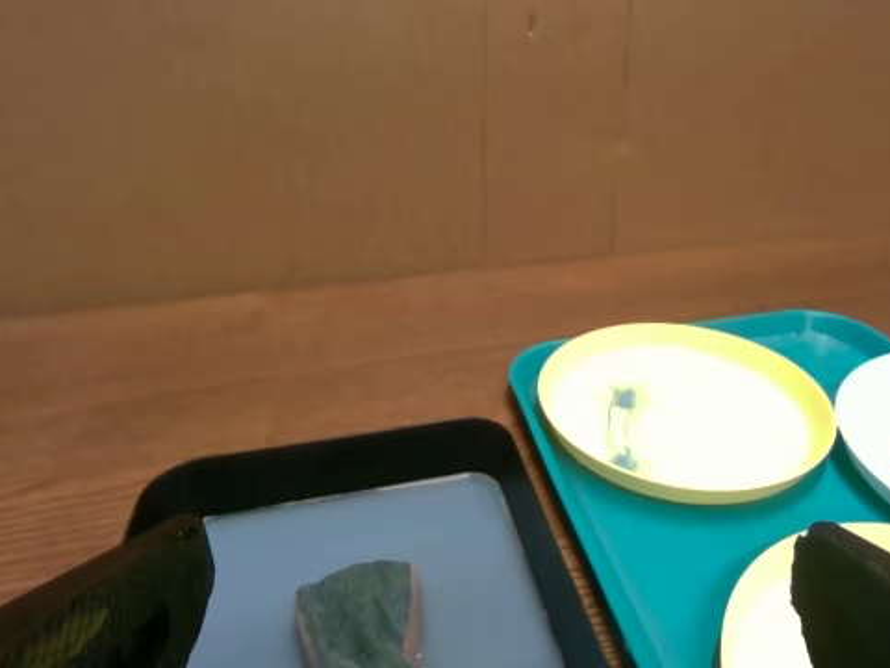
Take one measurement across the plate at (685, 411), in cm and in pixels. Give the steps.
True size ~ 18.2 cm
Opposite edges: (540, 377), (828, 449)
Size in the image = sqrt((828 - 540)**2 + (449 - 377)**2) = 297 px
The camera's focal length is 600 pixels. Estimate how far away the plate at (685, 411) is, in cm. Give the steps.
Distance = focal length * true size / size in the image = 600 * 18.2 / 297 = 36.8 cm
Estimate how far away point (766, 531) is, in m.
0.318
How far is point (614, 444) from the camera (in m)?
0.372
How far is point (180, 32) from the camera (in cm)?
48.8
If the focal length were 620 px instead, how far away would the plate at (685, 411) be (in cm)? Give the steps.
Distance = focal length * true size / size in the image = 620 * 18.2 / 297 = 38.0 cm
